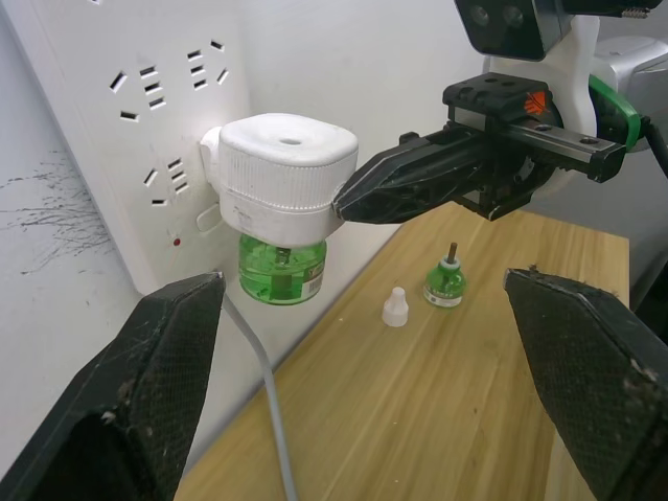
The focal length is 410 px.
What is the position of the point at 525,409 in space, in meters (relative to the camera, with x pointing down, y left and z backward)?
(0.134, -0.160, -0.342)

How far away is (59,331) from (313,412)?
207 millimetres

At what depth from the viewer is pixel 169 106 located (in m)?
0.172

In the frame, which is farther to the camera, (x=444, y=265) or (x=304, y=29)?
(x=444, y=265)

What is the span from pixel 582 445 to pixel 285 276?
0.138 m

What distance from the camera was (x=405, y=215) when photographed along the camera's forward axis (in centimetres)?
16.8

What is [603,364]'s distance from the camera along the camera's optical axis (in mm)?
67

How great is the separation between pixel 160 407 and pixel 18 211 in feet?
0.466

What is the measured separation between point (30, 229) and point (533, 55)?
212 mm

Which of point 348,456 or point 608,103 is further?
point 348,456

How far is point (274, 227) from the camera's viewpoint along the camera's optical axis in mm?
171

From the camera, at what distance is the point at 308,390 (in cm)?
35.3

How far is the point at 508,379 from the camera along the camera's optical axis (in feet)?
1.204

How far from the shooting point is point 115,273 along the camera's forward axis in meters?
0.204

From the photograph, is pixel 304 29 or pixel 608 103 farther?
pixel 304 29

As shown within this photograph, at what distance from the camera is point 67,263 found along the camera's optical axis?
0.183 metres

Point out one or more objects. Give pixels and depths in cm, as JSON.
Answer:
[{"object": "white cap", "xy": [394, 309], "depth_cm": 41.4}, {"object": "green liquid bottle", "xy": [278, 269], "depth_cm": 18.9}]

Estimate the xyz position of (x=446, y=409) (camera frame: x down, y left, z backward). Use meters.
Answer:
(0.133, -0.094, -0.341)
